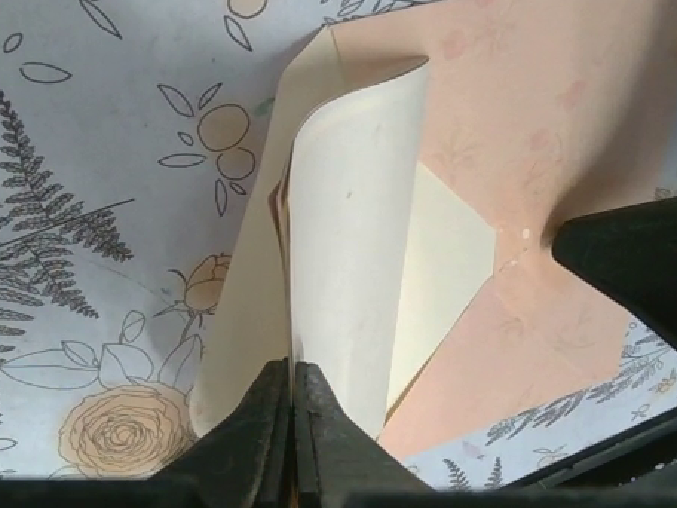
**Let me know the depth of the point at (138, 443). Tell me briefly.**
Looking through the camera, the point at (138, 443) is about 19.1 cm away.

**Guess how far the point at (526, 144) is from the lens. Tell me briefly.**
The point at (526, 144) appears at a camera distance of 19.2 cm.

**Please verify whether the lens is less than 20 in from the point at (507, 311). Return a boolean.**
true

